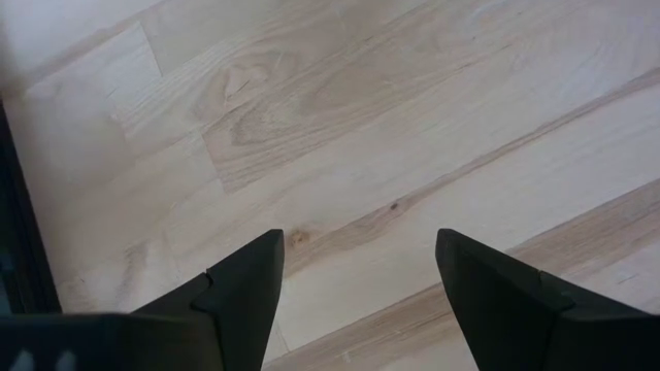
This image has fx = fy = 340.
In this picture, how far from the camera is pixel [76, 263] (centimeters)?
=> The depth is 21.3 centimeters.
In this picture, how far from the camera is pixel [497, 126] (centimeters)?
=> The depth is 17.6 centimeters.
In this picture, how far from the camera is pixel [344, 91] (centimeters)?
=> The depth is 19.4 centimeters.
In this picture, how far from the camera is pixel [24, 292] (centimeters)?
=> The depth is 19.4 centimeters.
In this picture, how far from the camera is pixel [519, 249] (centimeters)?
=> The depth is 16.6 centimeters.
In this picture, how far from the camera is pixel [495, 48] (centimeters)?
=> The depth is 18.1 centimeters.
